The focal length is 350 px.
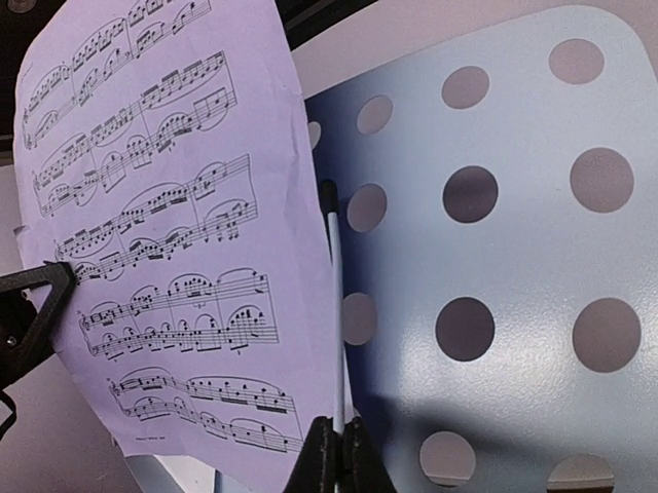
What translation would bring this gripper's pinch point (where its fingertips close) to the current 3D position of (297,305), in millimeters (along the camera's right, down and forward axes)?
(-15, -31, 38)

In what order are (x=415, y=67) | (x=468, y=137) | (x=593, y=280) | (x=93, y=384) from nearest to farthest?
1. (x=593, y=280)
2. (x=468, y=137)
3. (x=415, y=67)
4. (x=93, y=384)

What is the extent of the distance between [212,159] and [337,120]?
6.1cm

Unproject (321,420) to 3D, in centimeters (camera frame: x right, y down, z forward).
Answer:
(-0.4, 4.8, 8.7)

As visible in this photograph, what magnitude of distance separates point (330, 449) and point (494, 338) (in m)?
0.058

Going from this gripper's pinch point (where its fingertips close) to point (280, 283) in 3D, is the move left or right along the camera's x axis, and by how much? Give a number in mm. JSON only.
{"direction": "left", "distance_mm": 22}

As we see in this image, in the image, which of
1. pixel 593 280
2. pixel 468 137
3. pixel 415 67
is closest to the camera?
pixel 593 280

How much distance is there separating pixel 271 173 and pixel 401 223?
5.3 cm

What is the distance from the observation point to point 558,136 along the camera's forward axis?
0.091 metres

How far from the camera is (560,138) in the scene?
91 mm

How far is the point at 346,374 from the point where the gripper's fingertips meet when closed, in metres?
0.031

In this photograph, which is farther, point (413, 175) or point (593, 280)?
point (413, 175)

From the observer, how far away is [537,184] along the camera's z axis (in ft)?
0.311

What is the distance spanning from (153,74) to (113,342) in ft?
0.479

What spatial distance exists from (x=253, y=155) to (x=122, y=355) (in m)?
0.138

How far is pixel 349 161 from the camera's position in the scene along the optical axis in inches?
5.82

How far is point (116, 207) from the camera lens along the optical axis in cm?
15.4

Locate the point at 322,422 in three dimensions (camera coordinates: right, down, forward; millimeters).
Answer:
(-3, 48, 85)

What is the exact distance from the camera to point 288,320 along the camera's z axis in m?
0.131

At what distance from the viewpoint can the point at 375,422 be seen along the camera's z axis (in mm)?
115

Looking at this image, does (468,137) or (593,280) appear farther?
(468,137)

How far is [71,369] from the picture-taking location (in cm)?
17.8

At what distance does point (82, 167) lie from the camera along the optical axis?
0.151 meters

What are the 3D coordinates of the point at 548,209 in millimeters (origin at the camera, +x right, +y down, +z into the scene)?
(65, -11, 91)

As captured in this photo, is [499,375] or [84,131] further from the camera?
[84,131]

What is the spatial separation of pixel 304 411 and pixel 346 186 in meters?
0.094

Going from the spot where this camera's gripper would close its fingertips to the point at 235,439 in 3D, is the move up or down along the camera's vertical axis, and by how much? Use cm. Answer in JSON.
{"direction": "down", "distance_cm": 3.8}
